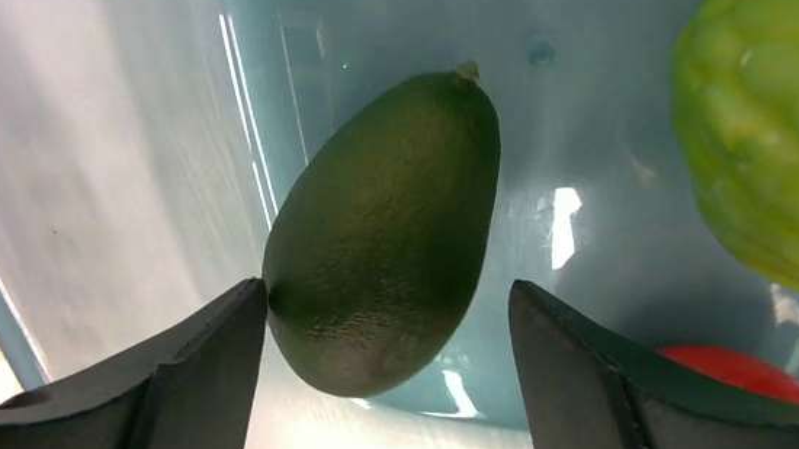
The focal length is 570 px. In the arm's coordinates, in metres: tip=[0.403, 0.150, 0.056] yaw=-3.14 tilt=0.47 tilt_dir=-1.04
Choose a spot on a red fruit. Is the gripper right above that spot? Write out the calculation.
Red fruit: at (727, 365)
Spot straight below the gripper: (385, 292)
Gap right in the image ≈ 0.095 m
Gap up in the image ≈ -0.027 m
Image right, in the arm's axes = (cos(yaw), sin(yaw)) = (cos(-3.14), sin(-3.14)) = (-1.000, -0.002)
Image up, in the arm's axes = (-sin(yaw), cos(yaw)) = (0.002, -1.000)
Move = gap right · image right + gap up · image up = 0.095 · (-1.000, -0.002) + (-0.027) · (0.002, -1.000) = (-0.095, 0.027) m
New position = tip + move = (0.403, 0.150) + (-0.095, 0.027) = (0.308, 0.177) m
Distance to move = √((-0.095)² + 0.027²) = 0.099 m
Lined up (within 0.02 m)? 0.099 ≥ 0.02, so no
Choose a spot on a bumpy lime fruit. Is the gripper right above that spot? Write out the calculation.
Bumpy lime fruit: at (761, 58)
Spot straight below the gripper: (385, 292)
Gap right in the image ≈ 0.071 m
Gap up in the image ≈ 0.065 m
Image right, in the arm's axes = (cos(yaw), sin(yaw)) = (cos(-3.14), sin(-3.14)) = (-1.000, -0.002)
Image up, in the arm's axes = (-sin(yaw), cos(yaw)) = (0.002, -1.000)
Move = gap right · image right + gap up · image up = 0.071 · (-1.000, -0.002) + 0.065 · (0.002, -1.000) = (-0.071, -0.065) m
New position = tip + move = (0.403, 0.150) + (-0.071, -0.065) = (0.332, 0.085) m
Distance to move = √((-0.071)² + (-0.065)²) = 0.096 m
Lined up (within 0.02 m)? 0.096 ≥ 0.02, so no
